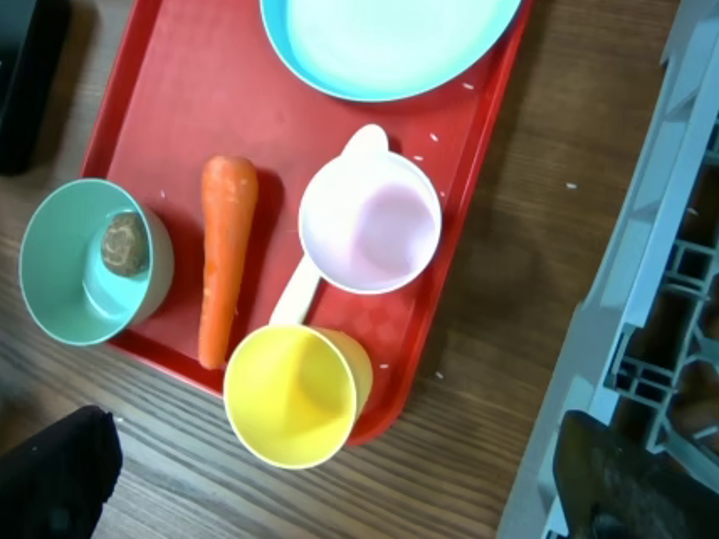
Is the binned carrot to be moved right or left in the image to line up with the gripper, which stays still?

Right

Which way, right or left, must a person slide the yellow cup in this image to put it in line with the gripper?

Right

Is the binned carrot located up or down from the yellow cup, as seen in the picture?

Up

